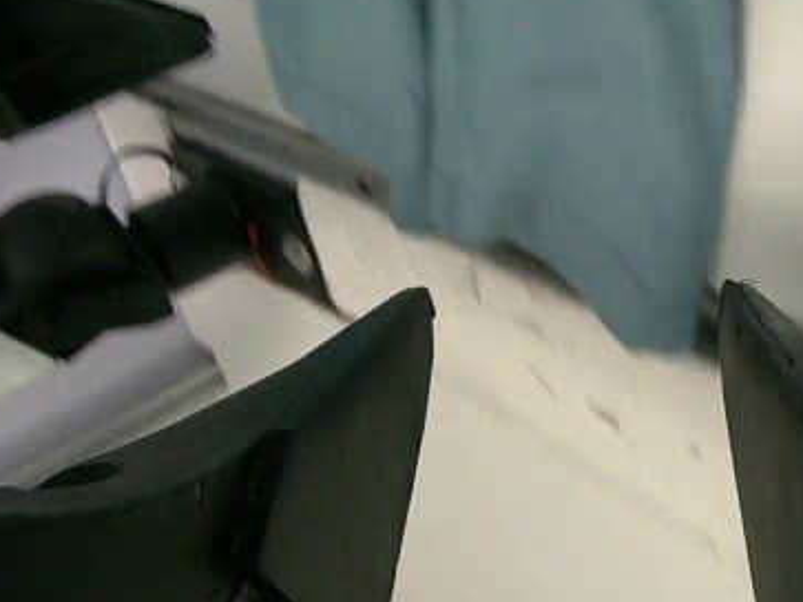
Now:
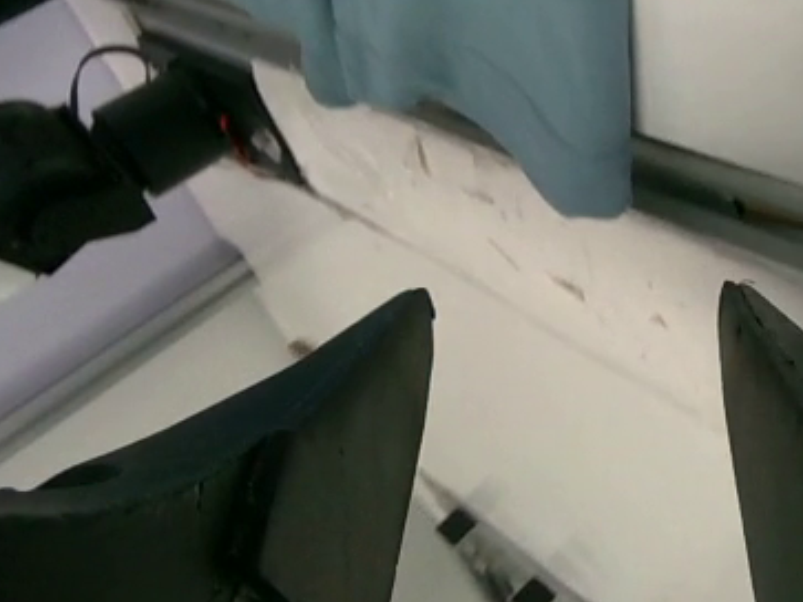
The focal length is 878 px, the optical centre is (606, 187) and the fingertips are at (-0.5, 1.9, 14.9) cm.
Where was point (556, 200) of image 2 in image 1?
[623, 334]
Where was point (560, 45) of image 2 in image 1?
[659, 210]
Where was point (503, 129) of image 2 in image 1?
[579, 272]
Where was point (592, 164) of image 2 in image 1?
[667, 309]
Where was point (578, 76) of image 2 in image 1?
[670, 237]
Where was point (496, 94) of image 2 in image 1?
[580, 242]
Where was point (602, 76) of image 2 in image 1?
[691, 239]
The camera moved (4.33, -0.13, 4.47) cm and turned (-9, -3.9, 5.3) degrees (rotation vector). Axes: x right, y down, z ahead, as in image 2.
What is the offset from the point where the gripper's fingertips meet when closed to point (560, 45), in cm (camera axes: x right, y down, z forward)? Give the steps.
In image 1: (659, 210)
Lens distortion: small
With the camera's turn undone = (659, 210) rotated by (9, 3.9, -5.3) degrees = (716, 63)
Shift in x = 716 - 560 = 156 px
Pixels from centre = 716 - 606 = 110 px
Depth = (focal length * move right - pixels from centre * move ahead) / shift = (878 * 4.33 - 110 * 4.47) / 156 = (3801.74 - 491.7) / 156 = 3310.04 / 156 = 21.2 cm
Right of the camera = (x - centre x) * depth / focal length = (560 - 606) * 21.2 / 878 = -1.1 cm
Down from the camera = (y - centre y) * depth / focal length = (45 - 187) * 21.2 / 878 = -3.4 cm
Offset = (right, down, depth) - fingertips = (-1.1, -3.4, 21.2) - (-0.5, 1.9, 14.9) = (-0.6, -5.3, 6.3) cm
Between the fingers? no
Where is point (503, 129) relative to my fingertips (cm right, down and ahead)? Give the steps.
In image 1: (579, 272)
Lens distortion: small
With the camera's turn undone = (579, 272) rotated by (9, 3.9, -5.3) degrees = (640, 133)
Shift in x = 640 - 503 = 137 px
Pixels from centre = 640 - 606 = 34 px
Depth = (focal length * move right - pixels from centre * move ahead) / shift = (878 * 4.33 - 34 * 4.47) / 137 = (3801.74 - 151.98) / 137 = 3649.76 / 137 = 26.6 cm
Right of the camera = (x - centre x) * depth / focal length = (503 - 606) * 26.6 / 878 = -3.1 cm
Down from the camera = (y - centre y) * depth / focal length = (129 - 187) * 26.6 / 878 = -1.8 cm
Offset = (right, down, depth) - fingertips = (-3.1, -1.8, 26.6) - (-0.5, 1.9, 14.9) = (-2.6, -3.7, 11.7) cm
Between the fingers? no
